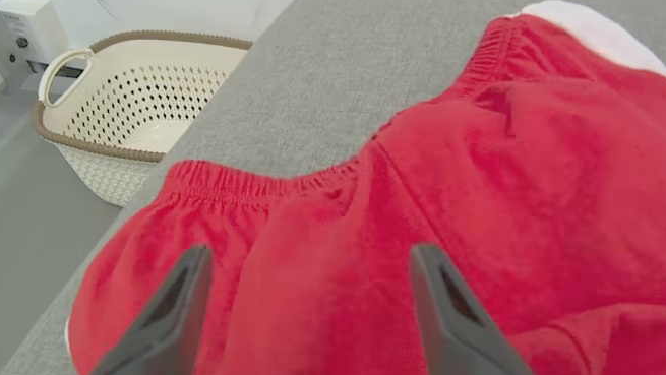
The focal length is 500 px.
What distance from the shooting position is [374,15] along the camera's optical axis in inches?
11.62

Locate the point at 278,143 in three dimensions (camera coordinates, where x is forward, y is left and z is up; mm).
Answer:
(217, 24, 19)

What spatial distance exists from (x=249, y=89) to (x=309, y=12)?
0.282 feet

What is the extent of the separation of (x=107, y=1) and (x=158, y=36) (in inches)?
3.08

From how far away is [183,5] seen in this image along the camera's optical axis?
1.982 ft

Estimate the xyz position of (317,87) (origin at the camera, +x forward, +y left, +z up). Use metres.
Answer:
(0.244, 0.008, 0.048)

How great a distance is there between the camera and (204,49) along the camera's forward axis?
2.078ft

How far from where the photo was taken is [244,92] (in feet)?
0.837

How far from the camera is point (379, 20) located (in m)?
0.288

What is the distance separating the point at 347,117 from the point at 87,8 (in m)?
0.576

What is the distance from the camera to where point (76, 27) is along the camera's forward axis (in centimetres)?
67.6

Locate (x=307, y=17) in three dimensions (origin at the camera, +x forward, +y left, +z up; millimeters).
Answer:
(305, 16, 103)

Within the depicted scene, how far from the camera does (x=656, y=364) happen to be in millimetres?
115

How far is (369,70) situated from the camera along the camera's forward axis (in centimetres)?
24.8

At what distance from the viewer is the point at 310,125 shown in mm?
223
